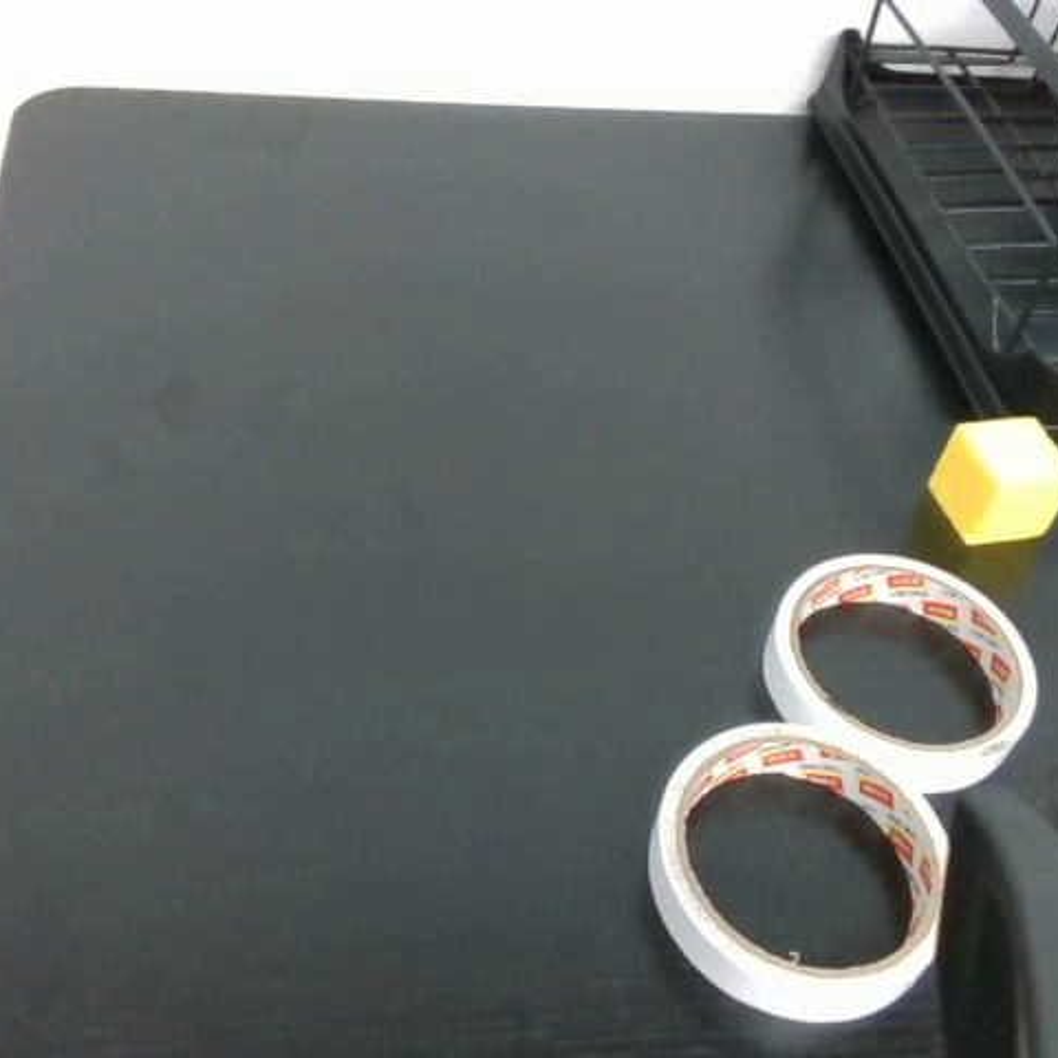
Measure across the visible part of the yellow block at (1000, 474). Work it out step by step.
Real span ≈ 4.9 cm
Opposite edges: (995, 419), (1008, 540)
Span in pixels = √((1008 − 995)² + (540 − 419)²) = 122 px
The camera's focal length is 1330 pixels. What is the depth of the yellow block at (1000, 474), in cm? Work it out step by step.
Depth = focal length × real span / span in pixels = 1330 × 4.9 / 122 = 53.4 cm
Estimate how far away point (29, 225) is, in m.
0.602
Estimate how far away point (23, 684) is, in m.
0.434
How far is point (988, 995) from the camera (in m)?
0.099
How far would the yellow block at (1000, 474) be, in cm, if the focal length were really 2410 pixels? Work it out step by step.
Depth = focal length × real span / span in pixels = 2410 × 4.9 / 122 = 96.8 cm
